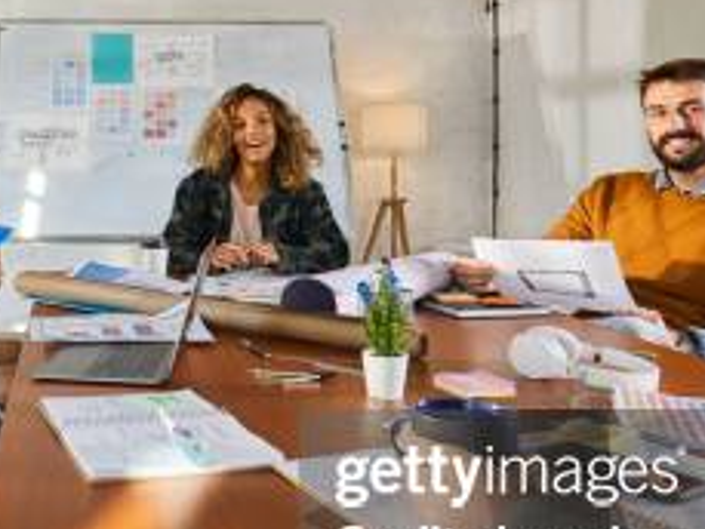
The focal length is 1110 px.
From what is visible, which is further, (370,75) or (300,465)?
(370,75)

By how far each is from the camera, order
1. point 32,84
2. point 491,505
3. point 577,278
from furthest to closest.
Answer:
point 32,84 > point 577,278 > point 491,505

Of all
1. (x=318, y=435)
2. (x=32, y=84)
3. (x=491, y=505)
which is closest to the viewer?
(x=491, y=505)

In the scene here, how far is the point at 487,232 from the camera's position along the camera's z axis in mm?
7314

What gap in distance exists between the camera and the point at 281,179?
4042 mm

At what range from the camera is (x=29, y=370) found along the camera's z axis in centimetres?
171

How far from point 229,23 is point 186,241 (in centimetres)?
305

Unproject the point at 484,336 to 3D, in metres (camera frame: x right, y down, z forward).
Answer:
(0.24, 0.14, 2.22)

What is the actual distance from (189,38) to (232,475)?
5573mm

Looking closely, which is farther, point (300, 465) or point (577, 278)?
point (577, 278)

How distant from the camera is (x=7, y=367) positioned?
243 cm

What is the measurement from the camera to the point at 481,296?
2.71 meters

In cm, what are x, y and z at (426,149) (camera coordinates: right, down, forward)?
(42, -70, 701)

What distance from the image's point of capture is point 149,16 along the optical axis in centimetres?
656

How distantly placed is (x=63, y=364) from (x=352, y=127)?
5.19 m

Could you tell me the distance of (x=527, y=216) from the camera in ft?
22.4

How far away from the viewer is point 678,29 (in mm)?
5337

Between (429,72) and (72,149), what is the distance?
2.29m

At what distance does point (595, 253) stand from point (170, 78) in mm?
4385

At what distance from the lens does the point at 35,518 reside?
985 millimetres

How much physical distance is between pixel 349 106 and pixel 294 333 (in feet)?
16.2

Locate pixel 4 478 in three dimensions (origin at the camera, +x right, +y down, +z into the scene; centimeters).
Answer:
(-36, 22, 109)

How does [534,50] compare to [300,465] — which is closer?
[300,465]
